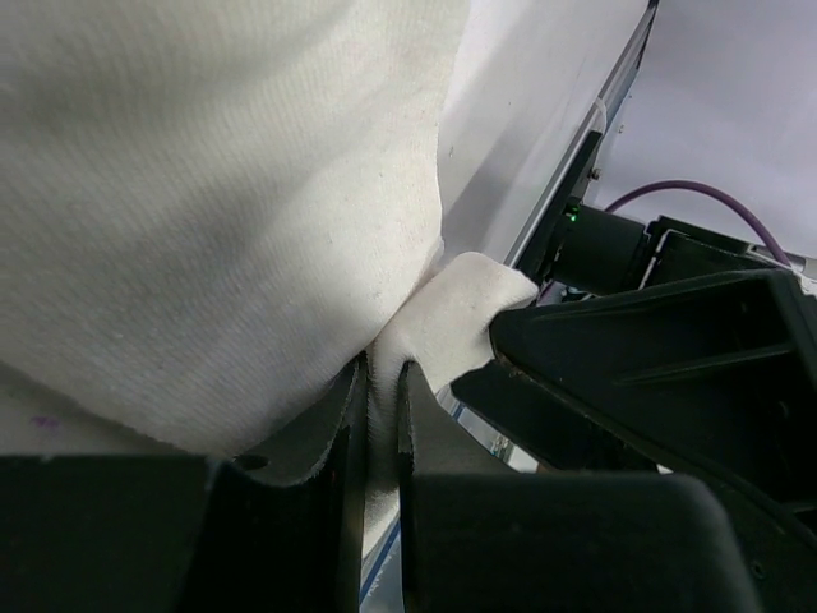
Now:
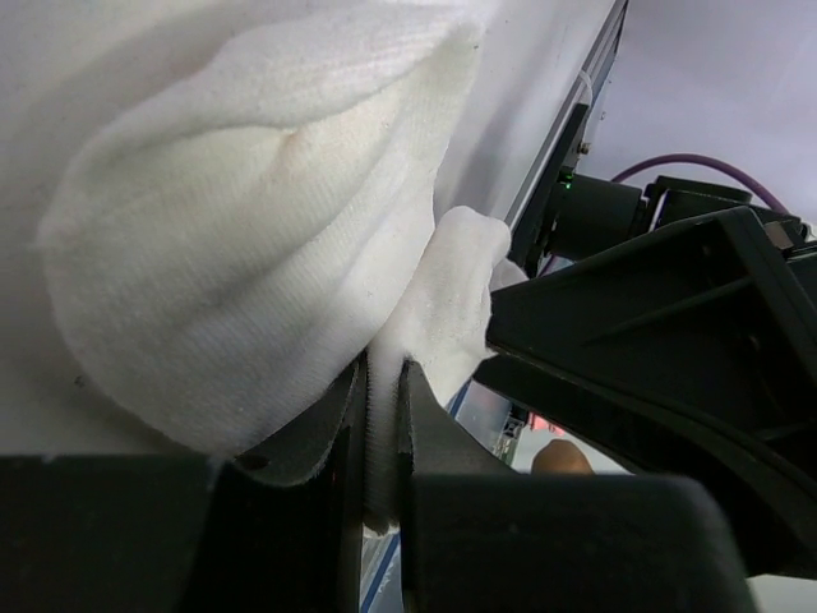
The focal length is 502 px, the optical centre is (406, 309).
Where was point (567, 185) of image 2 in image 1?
[572, 217]
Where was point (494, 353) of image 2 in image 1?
moved
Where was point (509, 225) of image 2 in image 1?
[511, 258]
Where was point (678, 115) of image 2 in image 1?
[696, 133]
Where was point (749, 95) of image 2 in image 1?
[769, 119]
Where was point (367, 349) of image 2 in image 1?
moved
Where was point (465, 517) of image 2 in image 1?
on the gripper
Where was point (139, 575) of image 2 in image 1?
on the gripper
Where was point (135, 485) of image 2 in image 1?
on the gripper
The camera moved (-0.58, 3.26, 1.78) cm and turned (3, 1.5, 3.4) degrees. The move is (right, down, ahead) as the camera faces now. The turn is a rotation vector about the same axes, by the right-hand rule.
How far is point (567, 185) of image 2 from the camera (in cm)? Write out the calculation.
In image 1: (572, 217)
Lens distortion: small
Without the rotation = (572, 217) rotated by (-3, -1.5, -3.4) degrees = (551, 235)
Disparity in y = 235 − 185 = 50 px
Pixels from centre = 235 − 309 = -74 px
Depth = (focal length × move down − pixels from centre × move ahead) ÷ disparity = (502 × 3.26 − (-74) × 1.78) ÷ 50 = (1636.52 − (-131.72)) ÷ 50 = 1768.24 ÷ 50 = 35.4 cm
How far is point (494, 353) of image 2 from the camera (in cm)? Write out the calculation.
In image 1: it moved, so can't triangulate
Depth ≈ 16.5 cm
